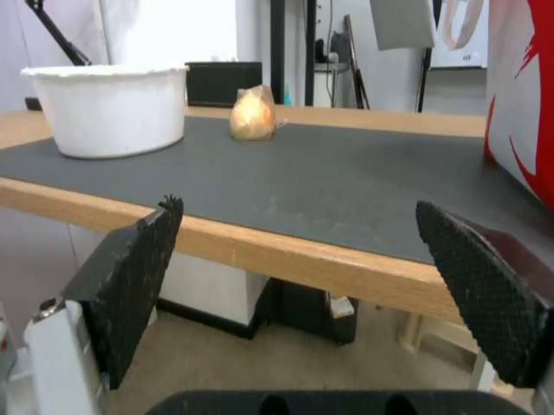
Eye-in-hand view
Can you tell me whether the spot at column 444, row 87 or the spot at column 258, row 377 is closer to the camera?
spot at column 258, row 377
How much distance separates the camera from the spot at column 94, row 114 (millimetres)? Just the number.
386
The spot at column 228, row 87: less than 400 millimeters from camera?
No
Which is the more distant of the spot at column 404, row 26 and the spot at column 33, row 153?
spot at column 404, row 26
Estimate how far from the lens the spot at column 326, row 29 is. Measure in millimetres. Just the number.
2895
